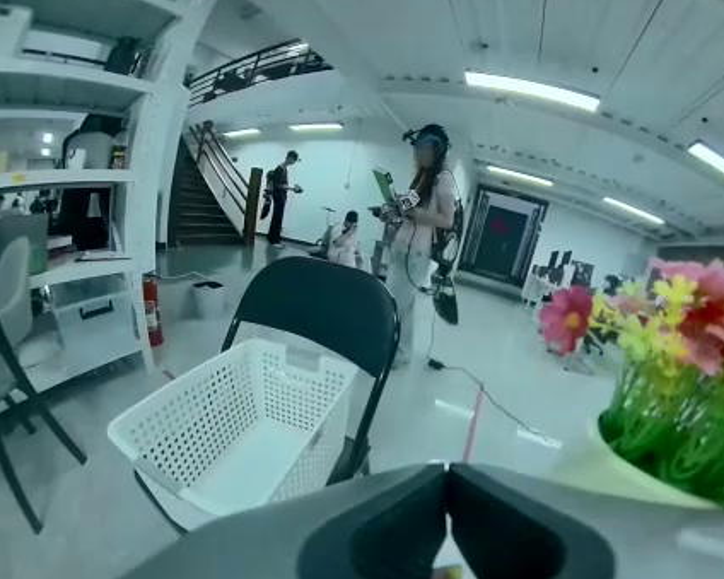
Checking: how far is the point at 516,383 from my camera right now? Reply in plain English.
The depth is 5.3 ft.
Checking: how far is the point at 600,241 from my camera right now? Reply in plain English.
The depth is 12.5 ft.
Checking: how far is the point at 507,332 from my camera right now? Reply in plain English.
The depth is 9.4 ft.
